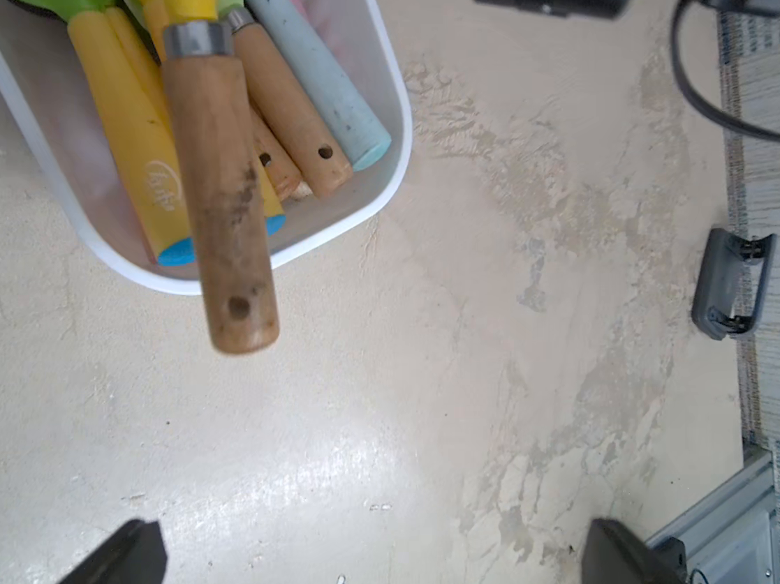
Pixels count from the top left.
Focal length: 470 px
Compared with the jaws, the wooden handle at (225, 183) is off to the left.
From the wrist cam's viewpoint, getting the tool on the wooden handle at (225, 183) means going up.
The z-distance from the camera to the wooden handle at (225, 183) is 12.9 cm.
